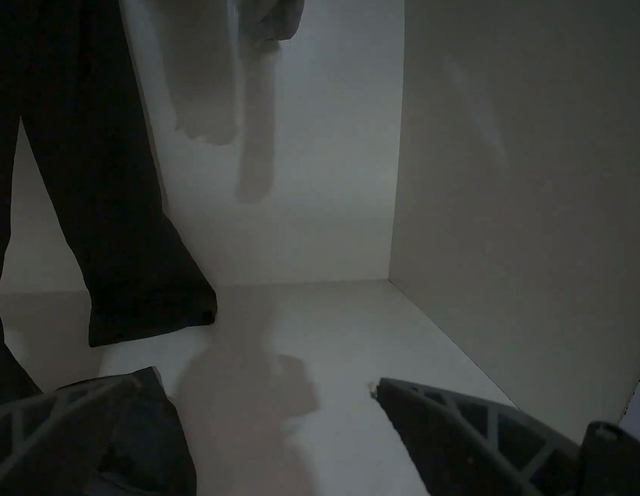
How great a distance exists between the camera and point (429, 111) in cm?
58.0

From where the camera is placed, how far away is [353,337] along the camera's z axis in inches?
20.96

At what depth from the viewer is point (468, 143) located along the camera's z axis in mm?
487

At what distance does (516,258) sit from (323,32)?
0.464m

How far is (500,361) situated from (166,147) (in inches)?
23.25

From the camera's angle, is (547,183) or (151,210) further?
(151,210)

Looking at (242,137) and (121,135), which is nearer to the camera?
(121,135)

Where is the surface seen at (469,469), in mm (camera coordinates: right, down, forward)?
(31, 43, 70)

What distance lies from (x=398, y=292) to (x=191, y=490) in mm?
510

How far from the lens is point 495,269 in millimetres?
442

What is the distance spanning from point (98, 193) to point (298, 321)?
0.354m

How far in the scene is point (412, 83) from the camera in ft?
2.060

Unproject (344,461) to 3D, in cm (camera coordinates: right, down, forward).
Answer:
(2.6, 18.7, 31.1)

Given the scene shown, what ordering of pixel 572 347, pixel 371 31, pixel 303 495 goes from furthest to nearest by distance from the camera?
pixel 371 31 → pixel 572 347 → pixel 303 495

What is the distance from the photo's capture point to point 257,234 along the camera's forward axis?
0.686 meters

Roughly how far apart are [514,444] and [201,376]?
1.342 ft

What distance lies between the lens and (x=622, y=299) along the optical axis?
0.275 meters

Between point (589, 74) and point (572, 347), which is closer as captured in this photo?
point (589, 74)

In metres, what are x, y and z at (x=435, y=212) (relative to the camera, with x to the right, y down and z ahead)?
(0.175, -0.055, 0.578)

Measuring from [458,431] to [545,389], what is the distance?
35.6 cm

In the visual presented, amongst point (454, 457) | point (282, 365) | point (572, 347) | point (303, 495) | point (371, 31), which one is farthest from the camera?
point (371, 31)

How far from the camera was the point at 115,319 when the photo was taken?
51.7cm

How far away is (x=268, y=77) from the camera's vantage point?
2.012 feet
